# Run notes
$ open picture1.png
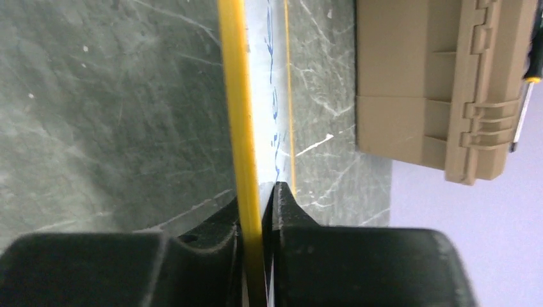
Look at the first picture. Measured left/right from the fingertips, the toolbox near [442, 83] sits 9.0 in right.
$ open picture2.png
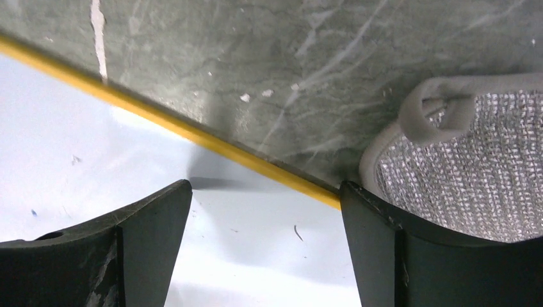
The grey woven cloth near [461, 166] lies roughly 3.8 in from the fingertips.
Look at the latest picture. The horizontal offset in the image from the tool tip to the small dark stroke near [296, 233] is 0.7 in right.
